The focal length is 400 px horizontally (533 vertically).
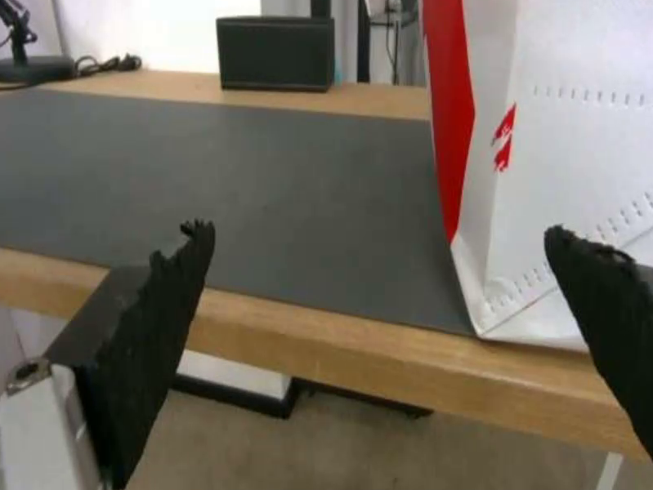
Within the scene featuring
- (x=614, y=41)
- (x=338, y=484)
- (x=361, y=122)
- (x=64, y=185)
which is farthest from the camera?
(x=338, y=484)

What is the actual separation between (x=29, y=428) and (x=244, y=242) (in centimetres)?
22.9

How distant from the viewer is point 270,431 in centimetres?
122.6

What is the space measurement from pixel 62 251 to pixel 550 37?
325 millimetres

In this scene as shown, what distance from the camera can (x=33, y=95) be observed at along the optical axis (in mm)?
715

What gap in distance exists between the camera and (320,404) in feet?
4.263

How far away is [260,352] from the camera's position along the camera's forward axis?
0.230 metres

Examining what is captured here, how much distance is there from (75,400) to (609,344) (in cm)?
11.7

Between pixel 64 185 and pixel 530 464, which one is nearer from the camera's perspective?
pixel 64 185

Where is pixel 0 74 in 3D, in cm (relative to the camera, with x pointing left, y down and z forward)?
(64.9, -25.5, 82.1)

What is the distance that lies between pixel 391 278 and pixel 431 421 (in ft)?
3.642

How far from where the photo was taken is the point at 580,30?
155 mm

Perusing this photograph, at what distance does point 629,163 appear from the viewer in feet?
0.523

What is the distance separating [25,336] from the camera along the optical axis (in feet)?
4.708

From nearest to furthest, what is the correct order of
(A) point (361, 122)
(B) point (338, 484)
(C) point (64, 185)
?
(C) point (64, 185) < (A) point (361, 122) < (B) point (338, 484)

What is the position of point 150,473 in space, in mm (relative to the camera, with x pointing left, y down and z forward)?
(490, 480, 1143)

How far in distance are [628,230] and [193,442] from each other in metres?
1.247

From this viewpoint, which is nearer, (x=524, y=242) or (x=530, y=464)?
(x=524, y=242)

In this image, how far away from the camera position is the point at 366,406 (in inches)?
50.78

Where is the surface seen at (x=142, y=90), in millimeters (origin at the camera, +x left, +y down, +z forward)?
(345, -219, 763)

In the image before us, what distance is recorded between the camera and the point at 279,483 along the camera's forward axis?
110.9 cm

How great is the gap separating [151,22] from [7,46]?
407 mm

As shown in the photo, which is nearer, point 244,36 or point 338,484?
point 244,36
